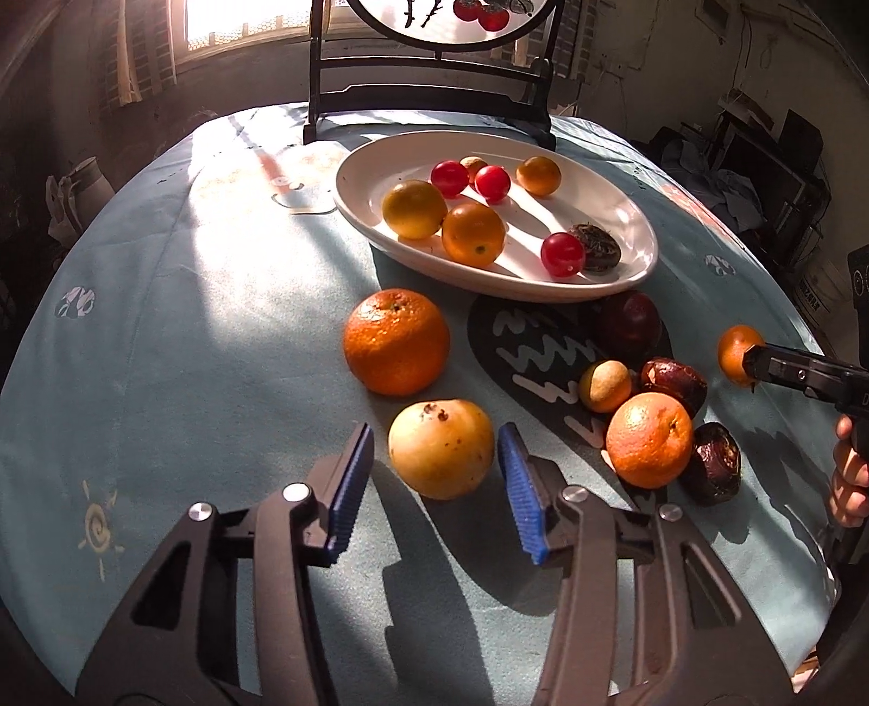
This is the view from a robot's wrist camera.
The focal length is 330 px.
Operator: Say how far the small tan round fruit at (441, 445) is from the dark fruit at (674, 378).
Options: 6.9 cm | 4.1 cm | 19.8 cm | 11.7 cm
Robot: 11.7 cm
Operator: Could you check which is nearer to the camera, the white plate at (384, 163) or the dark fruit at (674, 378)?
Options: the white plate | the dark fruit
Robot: the dark fruit
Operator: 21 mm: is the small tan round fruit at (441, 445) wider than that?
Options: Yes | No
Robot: Yes
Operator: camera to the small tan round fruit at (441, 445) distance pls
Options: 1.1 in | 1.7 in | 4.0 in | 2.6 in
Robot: 4.0 in
